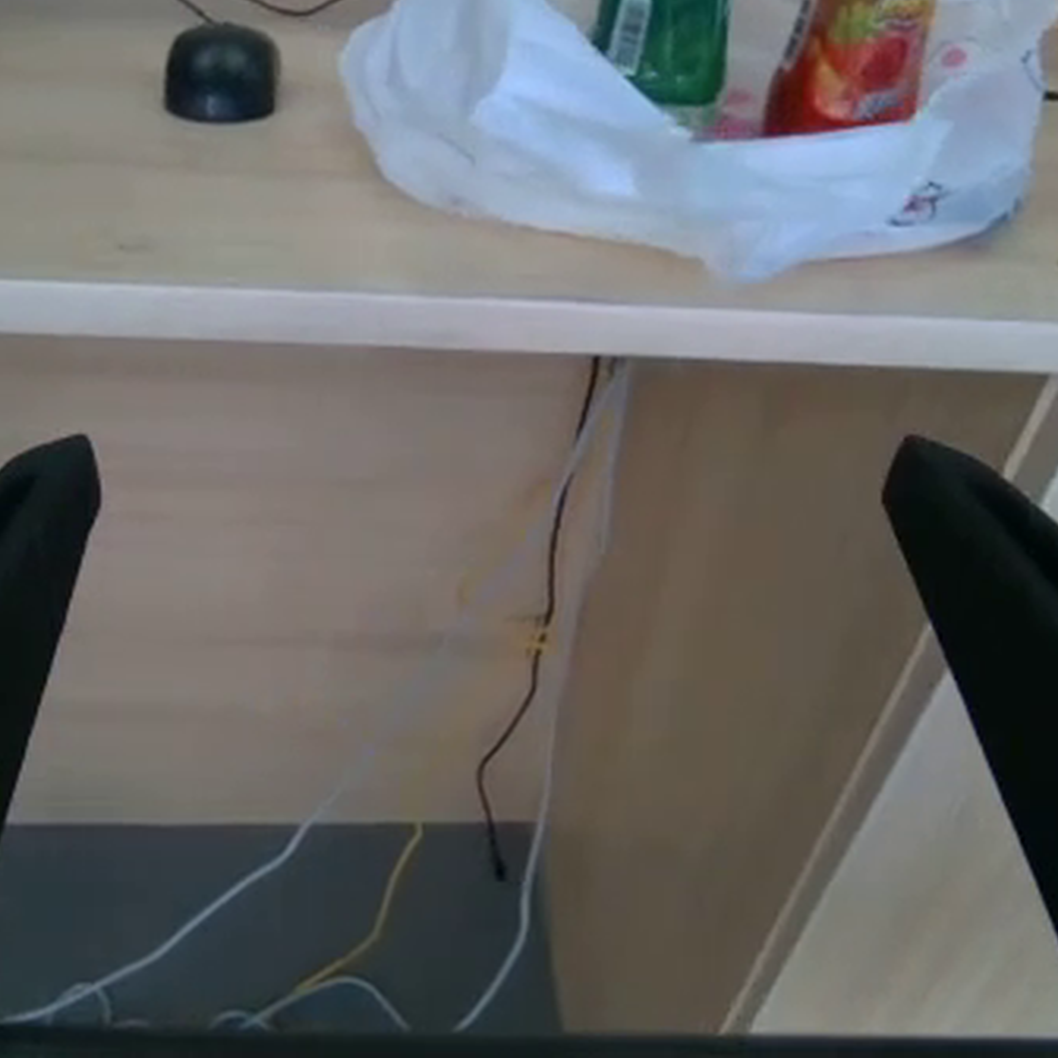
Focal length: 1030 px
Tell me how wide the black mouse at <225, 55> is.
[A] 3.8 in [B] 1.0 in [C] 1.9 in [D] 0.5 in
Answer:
[C]
